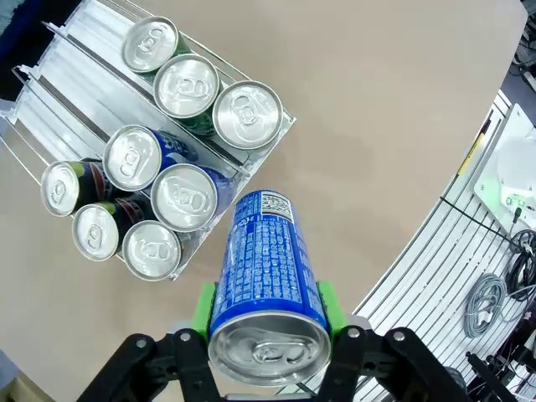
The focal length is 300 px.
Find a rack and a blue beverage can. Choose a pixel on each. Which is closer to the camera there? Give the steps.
Rack: at (80, 94), depth: about 33.8 cm
Blue beverage can: at (269, 330), depth: about 10.2 cm
Depths: 10.2 < 33.8
Answer: blue beverage can
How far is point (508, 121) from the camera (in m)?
0.487
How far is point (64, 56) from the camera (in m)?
0.329
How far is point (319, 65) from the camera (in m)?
0.348
